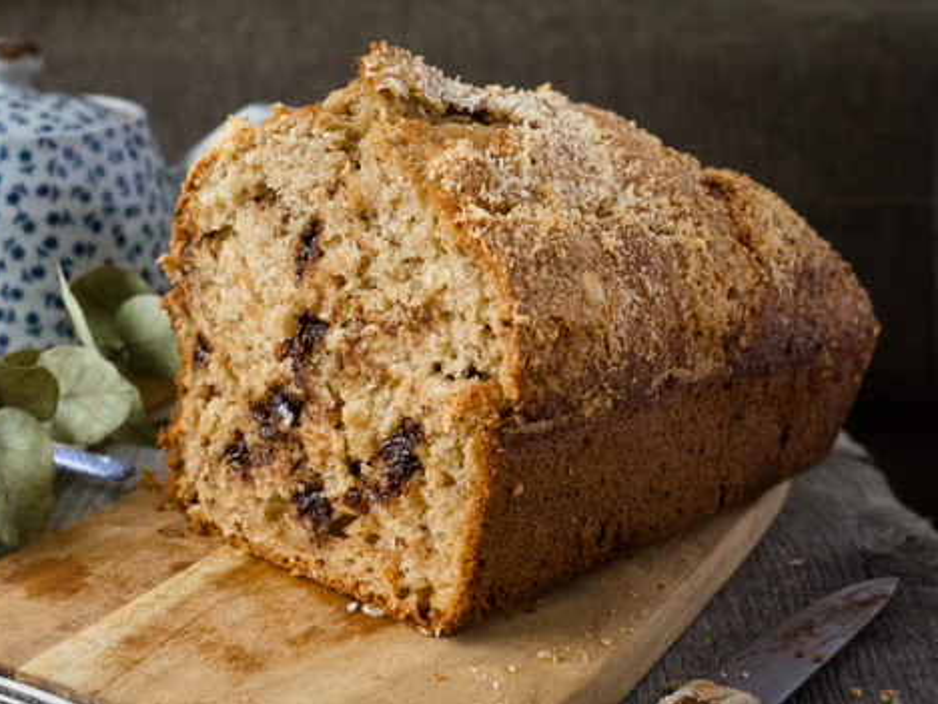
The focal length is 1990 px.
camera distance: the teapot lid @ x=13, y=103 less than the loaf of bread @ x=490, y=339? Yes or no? no
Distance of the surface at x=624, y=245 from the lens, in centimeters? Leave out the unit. 54.0
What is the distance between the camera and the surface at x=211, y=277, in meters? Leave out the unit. 0.583
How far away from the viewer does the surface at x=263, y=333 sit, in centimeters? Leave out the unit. 56.9
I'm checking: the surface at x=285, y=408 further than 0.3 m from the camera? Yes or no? yes
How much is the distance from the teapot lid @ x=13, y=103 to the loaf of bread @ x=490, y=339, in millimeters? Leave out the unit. 220
